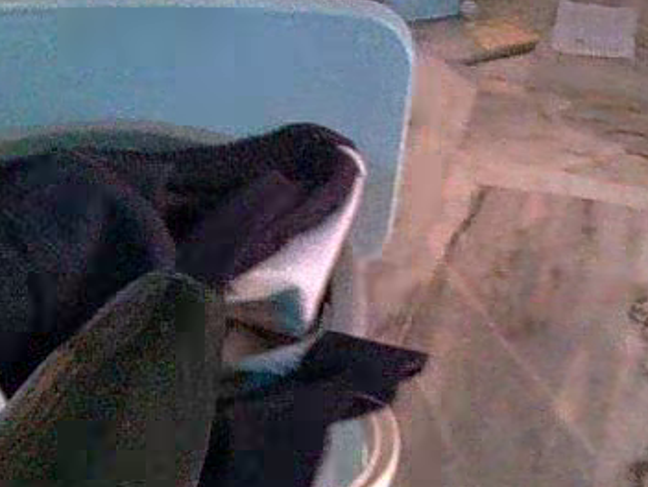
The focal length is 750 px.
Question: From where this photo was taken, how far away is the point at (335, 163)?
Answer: 34.8 centimeters

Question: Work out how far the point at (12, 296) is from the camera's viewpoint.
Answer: 25.4 centimeters

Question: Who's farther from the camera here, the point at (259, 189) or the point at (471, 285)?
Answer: the point at (471, 285)

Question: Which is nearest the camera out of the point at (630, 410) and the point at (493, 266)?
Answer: the point at (630, 410)

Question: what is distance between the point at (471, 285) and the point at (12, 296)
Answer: 98.7 centimeters

